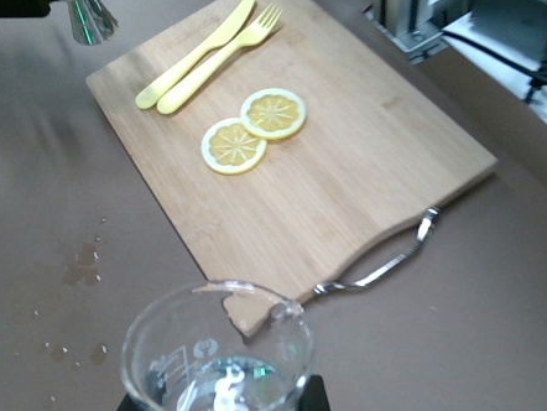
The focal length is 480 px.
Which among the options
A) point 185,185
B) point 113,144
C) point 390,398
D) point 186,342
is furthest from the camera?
point 113,144

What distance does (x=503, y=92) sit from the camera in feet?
1.380

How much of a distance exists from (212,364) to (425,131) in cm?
29.1

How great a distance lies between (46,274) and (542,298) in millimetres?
393

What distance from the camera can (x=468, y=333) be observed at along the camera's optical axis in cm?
33.0

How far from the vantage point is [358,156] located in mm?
395

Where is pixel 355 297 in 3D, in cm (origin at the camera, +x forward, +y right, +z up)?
(35.5, 6.1, -6.9)

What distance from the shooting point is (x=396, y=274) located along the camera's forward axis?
1.178ft

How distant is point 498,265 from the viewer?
1.148 ft

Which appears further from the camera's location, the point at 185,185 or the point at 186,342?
the point at 185,185

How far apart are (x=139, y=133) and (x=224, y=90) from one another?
0.291 feet

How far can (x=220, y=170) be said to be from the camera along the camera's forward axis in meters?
0.406

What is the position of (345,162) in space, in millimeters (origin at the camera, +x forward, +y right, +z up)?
(394, 59, 34)

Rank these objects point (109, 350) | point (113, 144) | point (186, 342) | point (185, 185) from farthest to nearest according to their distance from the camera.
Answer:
point (113, 144), point (185, 185), point (109, 350), point (186, 342)

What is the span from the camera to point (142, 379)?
5.76 inches

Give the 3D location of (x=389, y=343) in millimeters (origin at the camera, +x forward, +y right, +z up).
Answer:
(336, 82, -98)

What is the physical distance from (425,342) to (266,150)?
198mm

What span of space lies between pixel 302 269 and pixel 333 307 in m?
0.037

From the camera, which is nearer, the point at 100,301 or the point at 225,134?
the point at 100,301

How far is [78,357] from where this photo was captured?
0.368m

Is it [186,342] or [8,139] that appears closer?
[186,342]

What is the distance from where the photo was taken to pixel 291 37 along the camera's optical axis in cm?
47.3

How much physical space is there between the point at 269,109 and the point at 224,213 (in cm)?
10.5
